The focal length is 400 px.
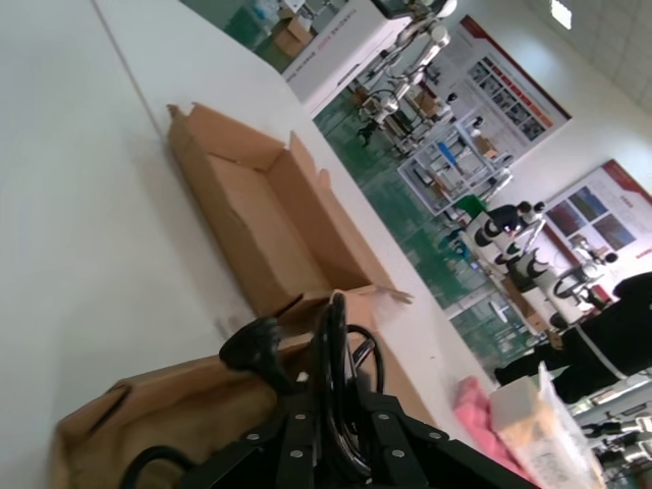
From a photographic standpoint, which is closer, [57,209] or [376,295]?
[57,209]

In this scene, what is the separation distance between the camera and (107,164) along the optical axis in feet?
1.15

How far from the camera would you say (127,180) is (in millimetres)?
357

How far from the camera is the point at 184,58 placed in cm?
64.9

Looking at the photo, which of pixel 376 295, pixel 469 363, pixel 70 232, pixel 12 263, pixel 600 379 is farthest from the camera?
pixel 600 379

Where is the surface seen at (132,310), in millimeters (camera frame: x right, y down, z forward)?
(-135, 44, 276)

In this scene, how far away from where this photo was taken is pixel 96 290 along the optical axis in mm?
264

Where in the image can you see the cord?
(335, 337)

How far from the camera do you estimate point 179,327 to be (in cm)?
29.8

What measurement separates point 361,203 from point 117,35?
0.57 metres

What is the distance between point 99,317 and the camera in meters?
0.25

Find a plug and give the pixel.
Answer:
(256, 347)

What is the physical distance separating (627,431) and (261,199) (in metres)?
2.67

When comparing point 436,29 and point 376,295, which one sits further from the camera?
point 436,29

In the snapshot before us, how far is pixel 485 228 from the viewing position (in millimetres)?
2054

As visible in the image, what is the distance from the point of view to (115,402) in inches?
7.79

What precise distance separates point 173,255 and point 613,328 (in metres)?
2.72

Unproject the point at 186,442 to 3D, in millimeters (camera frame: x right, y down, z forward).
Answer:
(-86, 119, 241)
